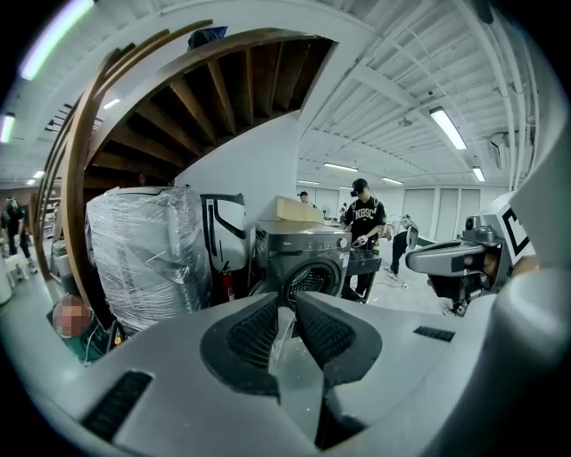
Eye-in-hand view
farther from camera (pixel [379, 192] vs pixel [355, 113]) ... pixel [379, 192]
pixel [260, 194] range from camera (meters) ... 1.79
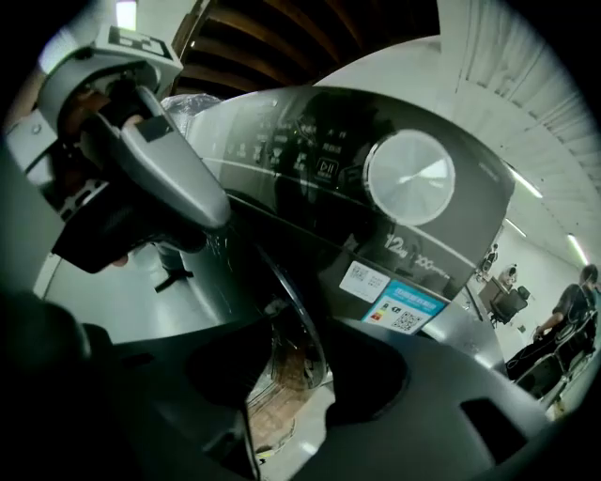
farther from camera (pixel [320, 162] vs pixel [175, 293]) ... pixel [175, 293]
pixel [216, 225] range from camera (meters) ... 0.08
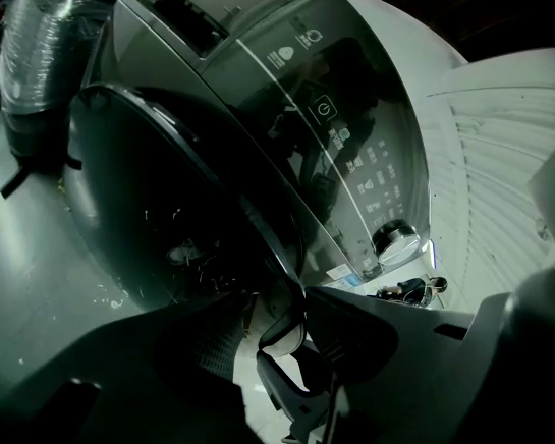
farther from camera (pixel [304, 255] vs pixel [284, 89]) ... pixel [304, 255]
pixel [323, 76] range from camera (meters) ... 0.08
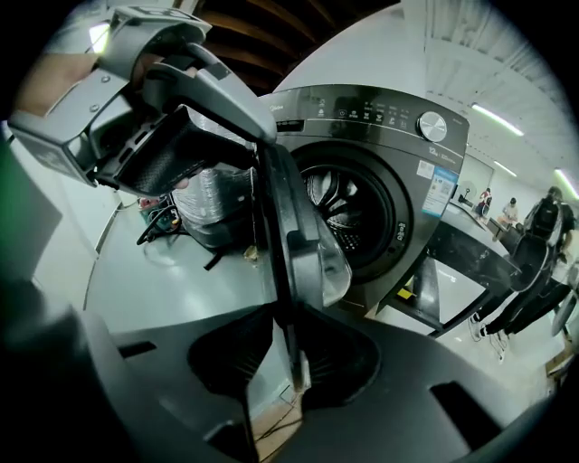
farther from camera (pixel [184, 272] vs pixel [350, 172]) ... pixel [184, 272]
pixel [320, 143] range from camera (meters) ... 0.29
